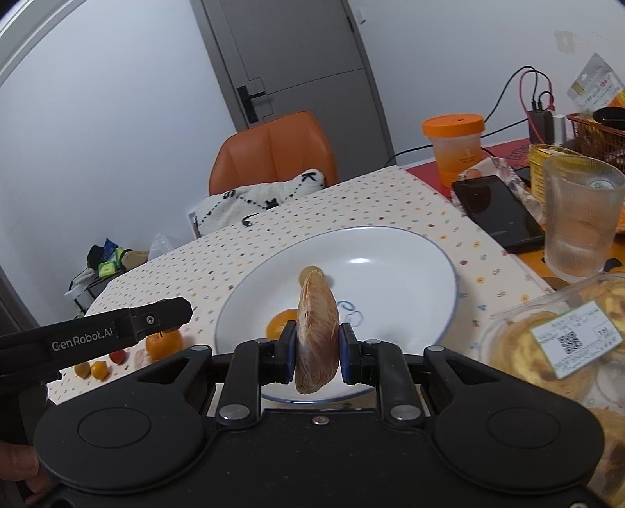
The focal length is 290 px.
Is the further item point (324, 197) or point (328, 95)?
point (328, 95)

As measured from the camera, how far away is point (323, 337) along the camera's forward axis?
0.389 feet

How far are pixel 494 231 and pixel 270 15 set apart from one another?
5.814 ft

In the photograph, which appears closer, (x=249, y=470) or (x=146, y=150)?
(x=249, y=470)

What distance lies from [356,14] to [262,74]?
0.684 meters

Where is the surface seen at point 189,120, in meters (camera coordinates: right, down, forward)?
(-0.794, -0.828, 1.481)

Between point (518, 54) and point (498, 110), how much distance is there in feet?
0.773

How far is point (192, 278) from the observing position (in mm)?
440

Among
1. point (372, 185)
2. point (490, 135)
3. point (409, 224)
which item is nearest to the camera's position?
point (409, 224)

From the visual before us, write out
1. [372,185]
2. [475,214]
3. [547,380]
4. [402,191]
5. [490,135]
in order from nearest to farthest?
[547,380] → [475,214] → [402,191] → [372,185] → [490,135]

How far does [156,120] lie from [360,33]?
53.10 inches

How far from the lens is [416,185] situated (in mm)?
456

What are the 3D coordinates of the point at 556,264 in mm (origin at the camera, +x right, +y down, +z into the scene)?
(223, 6, 212)

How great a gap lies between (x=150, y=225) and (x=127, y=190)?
0.979 ft

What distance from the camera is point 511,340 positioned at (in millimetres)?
145

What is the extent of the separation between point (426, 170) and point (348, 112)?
1325 mm

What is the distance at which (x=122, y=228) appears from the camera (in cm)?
167.4

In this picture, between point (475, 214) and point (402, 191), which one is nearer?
point (475, 214)

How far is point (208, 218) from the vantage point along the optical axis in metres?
0.929

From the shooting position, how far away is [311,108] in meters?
1.581

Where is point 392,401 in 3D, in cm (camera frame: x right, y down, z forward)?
(1.7, 3.4, 6.2)

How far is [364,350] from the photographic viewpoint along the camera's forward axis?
0.101m

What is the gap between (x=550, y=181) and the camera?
187 millimetres
